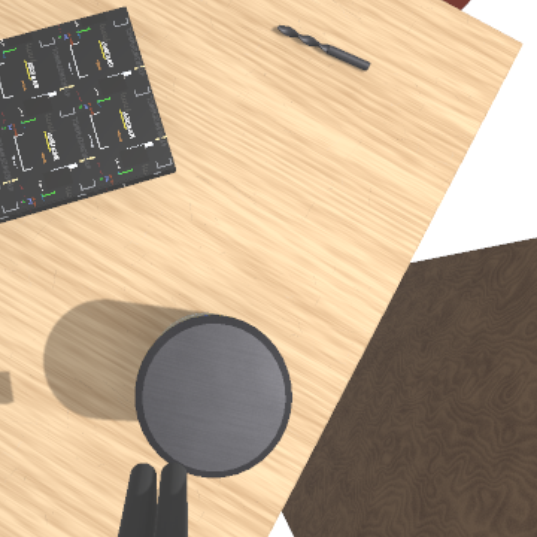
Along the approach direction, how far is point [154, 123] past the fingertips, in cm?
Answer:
23.1 centimetres
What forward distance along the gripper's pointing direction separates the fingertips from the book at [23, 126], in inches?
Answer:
9.0 inches
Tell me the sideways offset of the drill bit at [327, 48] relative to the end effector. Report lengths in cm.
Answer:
Right: 10.8 centimetres
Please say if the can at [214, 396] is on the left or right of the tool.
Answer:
Right
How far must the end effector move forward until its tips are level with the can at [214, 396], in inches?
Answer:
3.7 inches
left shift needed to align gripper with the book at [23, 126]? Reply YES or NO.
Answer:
YES
